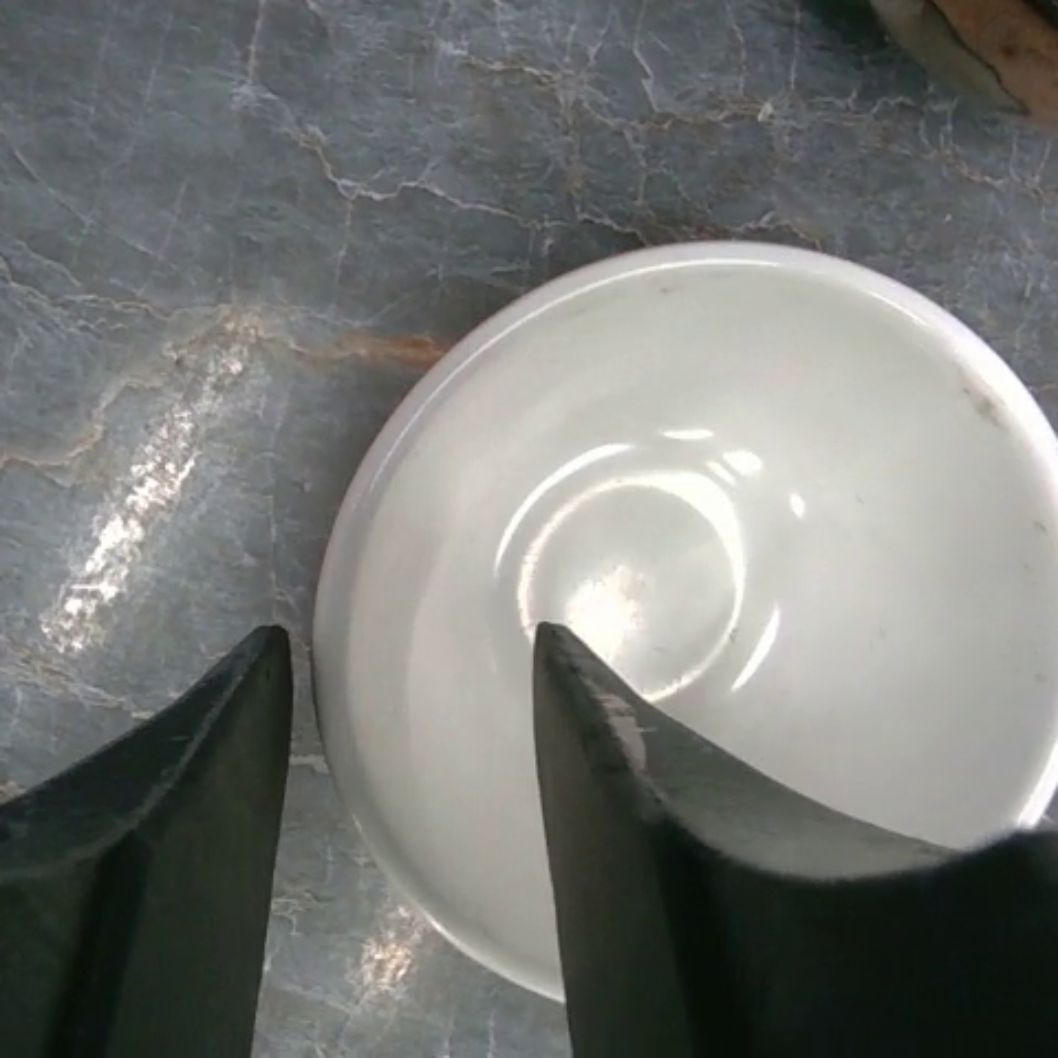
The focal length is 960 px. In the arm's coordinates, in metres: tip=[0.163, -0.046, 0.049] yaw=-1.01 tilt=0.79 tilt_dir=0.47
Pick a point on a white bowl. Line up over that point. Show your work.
White bowl: at (719, 463)
Where the gripper would land: (408, 650)
Error right in the image: about 0.058 m
Error up in the image: about 0.028 m
Image right, in the arm's axes = (cos(yaw), sin(yaw)) = (cos(-1.01), sin(-1.01)) = (0.532, -0.847)
Image up, in the arm's axes = (-sin(yaw), cos(yaw)) = (0.847, 0.532)
Move = error right * image right + error up * image up = 0.058 * (0.532, -0.847) + 0.028 * (0.847, 0.532) = (0.055, -0.034) m
Goal = tip + move = (0.163, -0.046) + (0.055, -0.034) = (0.218, -0.080) m
Length of the move = sqrt(0.055^2 + (-0.034)^2) = 0.065 m
Lined up before moving (within 0.02 m)? 0.065 >= 0.02, so no
